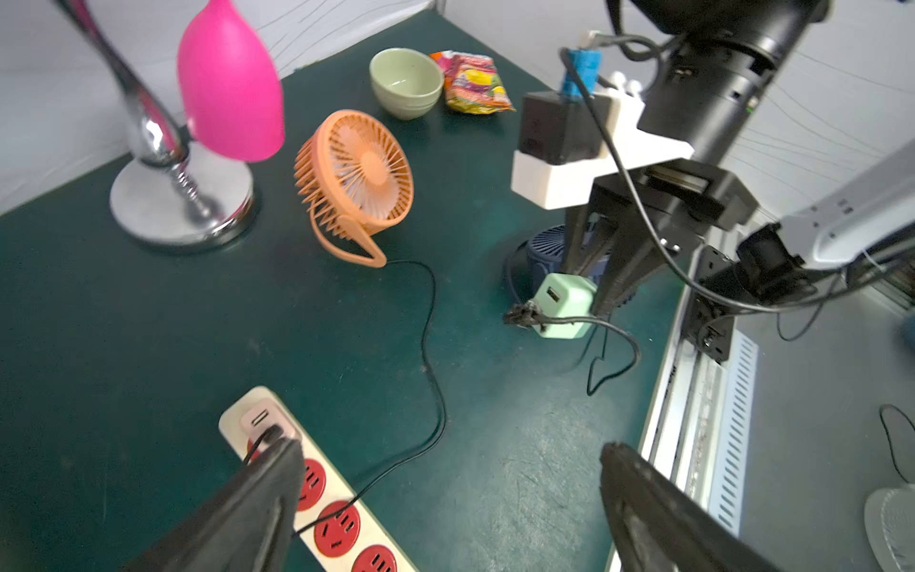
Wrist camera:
Question: Sorting objects by depth in ascending order, with depth measured from the camera, which comes first, the snack packet seen at [474, 92] or the cream power strip?
Answer: the cream power strip

Question: Using top-left origin pixel coordinates, which of the cream power strip or the snack packet seen at [474, 92] has the minimum vertical coordinate?
Answer: the snack packet

Question: Which is nearer to bumping into the bottom border of the picture: the cream power strip or the snack packet seen at [474, 92]?
Answer: the cream power strip

Question: Is it true that the cream power strip is closer to the camera than the snack packet seen at [474, 92]?
Answer: yes

